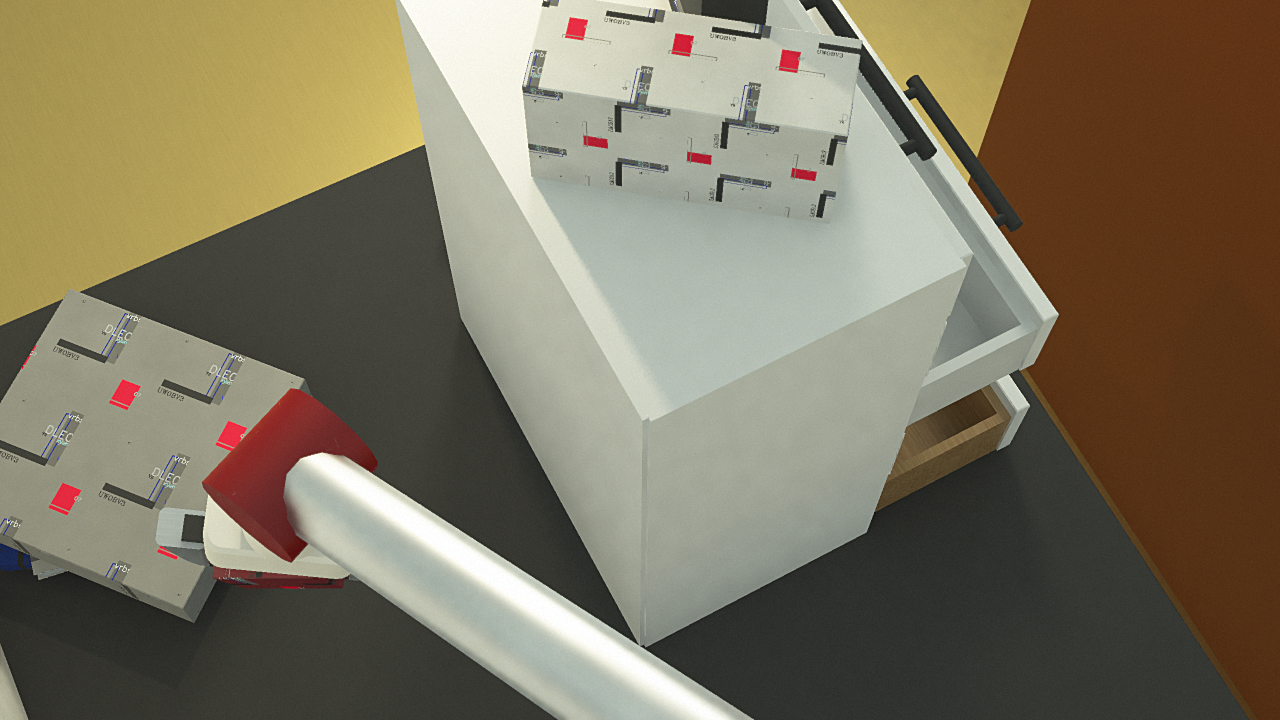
how far away is the spot at pixel x=569, y=147 from the camera in this shot
Tell me briefly. I'd say 95 cm.
The box at x=122, y=445 and the spot at pixel x=746, y=161: which one is nearer to the camera? Tell me briefly. The spot at pixel x=746, y=161 is nearer the lens.
Please report how much more distance separates the camera from the spot at pixel x=1190, y=535 than from the spot at pixel x=687, y=506. Tell me briefly. Just about 99 cm.
Need depth of the spot at pixel x=124, y=393 from the camera. Tell me briefly. Looks like 135 cm.
Is the spot at pixel x=1005, y=128 farther from the camera than the spot at pixel x=628, y=509, or is it the other way around? Tell me briefly. It's the spot at pixel x=1005, y=128.
